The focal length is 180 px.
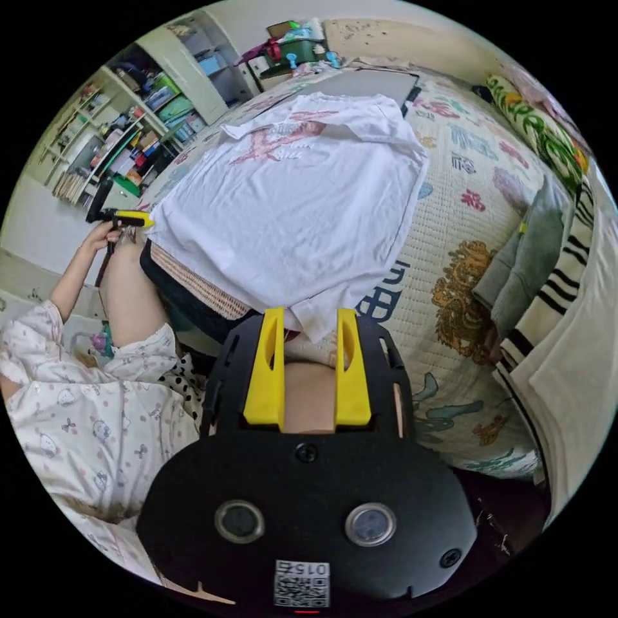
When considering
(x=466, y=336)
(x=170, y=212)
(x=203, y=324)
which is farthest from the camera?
(x=170, y=212)

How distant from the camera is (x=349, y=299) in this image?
11.57 inches

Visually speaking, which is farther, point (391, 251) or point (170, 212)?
point (170, 212)

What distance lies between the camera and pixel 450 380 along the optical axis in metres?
0.238

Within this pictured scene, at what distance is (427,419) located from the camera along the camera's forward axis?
261mm

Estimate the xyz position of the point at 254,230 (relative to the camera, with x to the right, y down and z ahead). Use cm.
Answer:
(-11.4, -18.1, 35.4)

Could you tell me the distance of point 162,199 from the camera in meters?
0.564

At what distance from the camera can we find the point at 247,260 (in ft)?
1.133

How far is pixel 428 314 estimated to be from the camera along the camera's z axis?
0.863 feet

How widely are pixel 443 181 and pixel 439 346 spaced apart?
378 mm

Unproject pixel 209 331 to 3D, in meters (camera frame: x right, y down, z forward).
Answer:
(-0.221, 0.037, 0.372)

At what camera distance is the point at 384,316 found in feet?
0.936

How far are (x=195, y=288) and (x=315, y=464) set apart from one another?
0.463 meters

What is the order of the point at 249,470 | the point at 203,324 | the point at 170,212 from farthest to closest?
the point at 170,212 → the point at 203,324 → the point at 249,470

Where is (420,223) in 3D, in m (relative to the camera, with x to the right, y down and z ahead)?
(0.216, -0.176, 0.287)

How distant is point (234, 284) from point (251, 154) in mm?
444

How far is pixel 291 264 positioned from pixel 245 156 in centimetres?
45.9

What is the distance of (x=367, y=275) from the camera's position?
0.291 metres

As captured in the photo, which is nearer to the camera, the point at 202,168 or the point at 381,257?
the point at 381,257

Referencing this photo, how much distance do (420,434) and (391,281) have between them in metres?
0.314

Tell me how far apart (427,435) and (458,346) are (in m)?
0.196

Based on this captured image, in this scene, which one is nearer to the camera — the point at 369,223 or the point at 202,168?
the point at 369,223

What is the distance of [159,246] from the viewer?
18.64 inches
